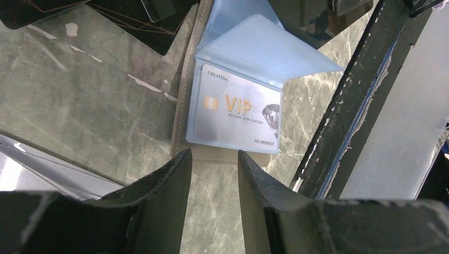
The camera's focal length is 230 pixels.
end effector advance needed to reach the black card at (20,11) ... 2.8 centimeters
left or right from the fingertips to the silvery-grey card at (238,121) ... Right
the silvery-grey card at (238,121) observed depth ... 17.9 centimeters
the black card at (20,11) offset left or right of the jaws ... 8.9 centimeters to the left
